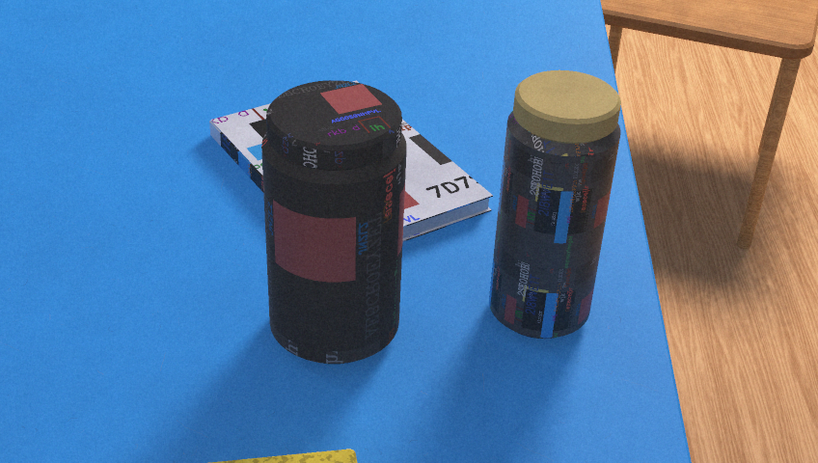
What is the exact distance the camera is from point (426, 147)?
2.675ft

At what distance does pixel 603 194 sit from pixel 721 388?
1457 mm

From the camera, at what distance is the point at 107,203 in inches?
30.19

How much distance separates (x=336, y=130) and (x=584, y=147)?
13.0cm

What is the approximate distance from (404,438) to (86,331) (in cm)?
20.2

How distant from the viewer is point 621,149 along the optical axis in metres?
0.848

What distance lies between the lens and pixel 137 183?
78.7 cm

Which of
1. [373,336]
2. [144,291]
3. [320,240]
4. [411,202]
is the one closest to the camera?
[320,240]

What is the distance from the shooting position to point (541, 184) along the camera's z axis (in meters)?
0.603

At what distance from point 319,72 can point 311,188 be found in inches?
14.67

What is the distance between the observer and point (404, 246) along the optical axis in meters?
0.740

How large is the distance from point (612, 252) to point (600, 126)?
175 mm

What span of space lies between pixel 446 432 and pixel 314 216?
13.7 centimetres

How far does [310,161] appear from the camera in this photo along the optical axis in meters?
0.564

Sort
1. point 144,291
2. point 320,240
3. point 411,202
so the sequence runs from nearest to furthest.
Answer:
point 320,240 → point 144,291 → point 411,202

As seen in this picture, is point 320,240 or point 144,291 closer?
point 320,240

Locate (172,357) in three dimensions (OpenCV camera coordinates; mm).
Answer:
(-135, 72, 647)

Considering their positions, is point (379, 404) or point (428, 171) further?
point (428, 171)

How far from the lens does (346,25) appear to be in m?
0.997

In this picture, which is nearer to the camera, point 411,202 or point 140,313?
point 140,313

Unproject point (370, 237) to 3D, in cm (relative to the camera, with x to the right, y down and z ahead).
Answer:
(-2.0, 0.3, 59.4)

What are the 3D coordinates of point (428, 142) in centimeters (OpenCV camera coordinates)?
(1.4, -6.5, 82.1)

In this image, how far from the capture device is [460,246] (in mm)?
742
